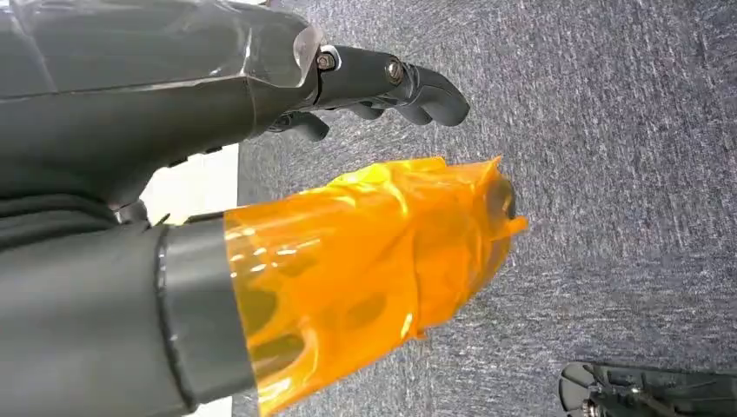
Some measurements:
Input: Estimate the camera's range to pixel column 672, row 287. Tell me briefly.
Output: The z-distance from the camera to pixel column 672, row 287 is 49.4 centimetres.
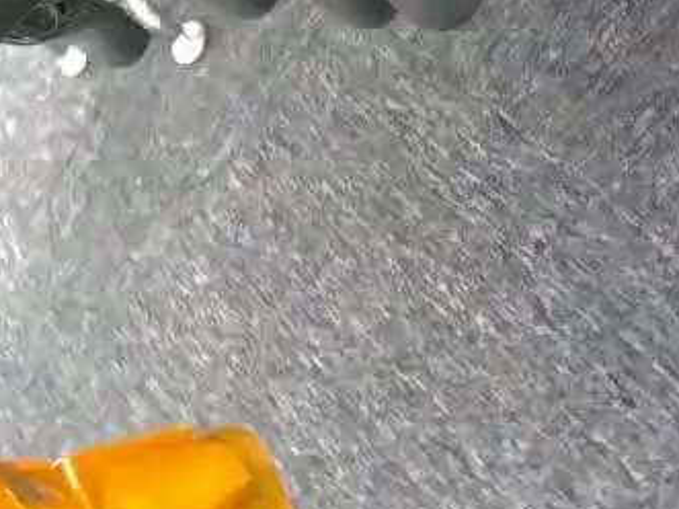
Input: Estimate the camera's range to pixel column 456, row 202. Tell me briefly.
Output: The z-distance from the camera to pixel column 456, row 202 is 75.5 centimetres.
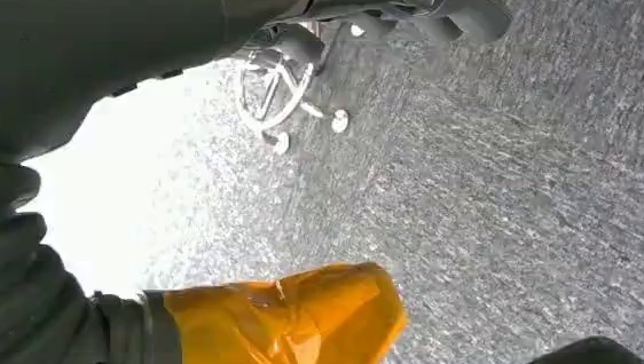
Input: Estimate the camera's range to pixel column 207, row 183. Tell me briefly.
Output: The z-distance from the camera to pixel column 207, row 183 is 142.8 centimetres.
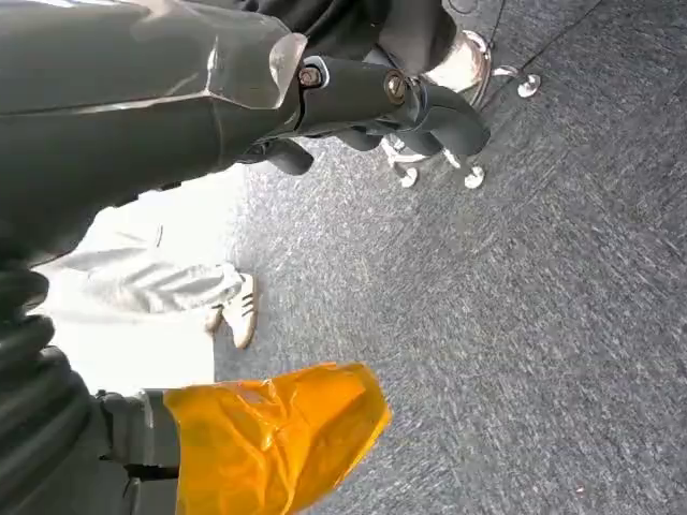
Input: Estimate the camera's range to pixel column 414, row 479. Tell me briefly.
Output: The z-distance from the camera to pixel column 414, row 479 is 81.4 centimetres.
